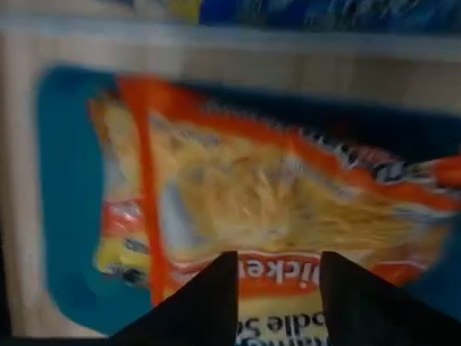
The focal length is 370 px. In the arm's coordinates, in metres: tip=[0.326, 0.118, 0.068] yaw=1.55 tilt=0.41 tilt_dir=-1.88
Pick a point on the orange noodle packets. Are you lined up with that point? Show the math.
Orange noodle packets: at (273, 193)
Spot straight below the gripper: (297, 258)
Gap right in the picture ≈ -0.008 m
Gap up in the picture ≈ 0.022 m
Picture right, in the arm's axes = (cos(yaw), sin(yaw)) = (cos(1.55), sin(1.55)) = (0.021, 1.000)
Picture up, in the arm's axes = (-sin(yaw), cos(yaw)) = (-1.000, 0.021)
Move = gap right × picture right + gap up × picture up = -0.008 × (0.021, 1.000) + 0.022 × (-1.000, 0.021) = (-0.022, -0.008) m
Target = tip + move = (0.326, 0.118) + (-0.022, -0.008) = (0.304, 0.110) m
Length of the move = √((-0.022)² + (-0.008)²) = 0.023 m
Lined up (within 0.02 m)? 0.023 ≥ 0.02, so no
